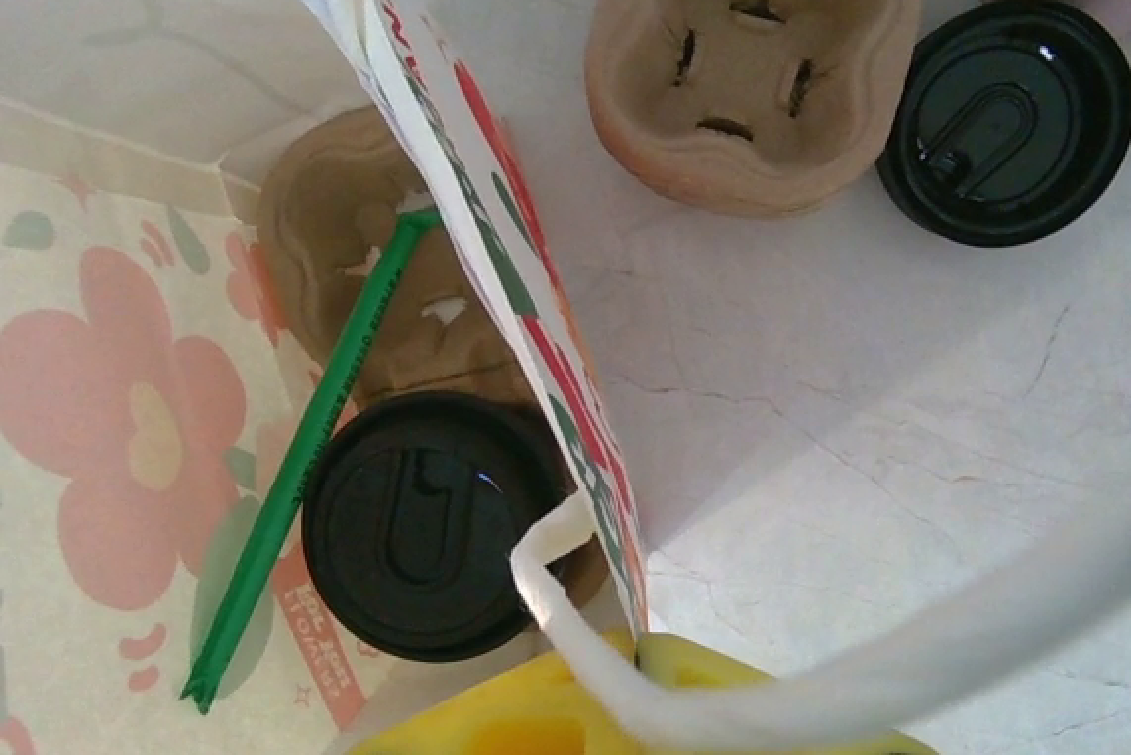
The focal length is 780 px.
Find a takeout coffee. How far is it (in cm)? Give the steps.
Pixel: (424, 524)
Edges: (387, 653), (468, 392)
Size in the image = √((468 - 387)² + (653 - 392)²) = 273 px
Actual size ≈ 9.1 cm
Distance from the camera = focal length × actual size / size in the image = 780 × 9.1 / 273 = 26.0 cm
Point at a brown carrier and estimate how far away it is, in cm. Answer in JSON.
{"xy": [367, 230], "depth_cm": 34.2}
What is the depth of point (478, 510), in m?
0.244
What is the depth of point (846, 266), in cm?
34.2
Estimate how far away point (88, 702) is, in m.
0.188
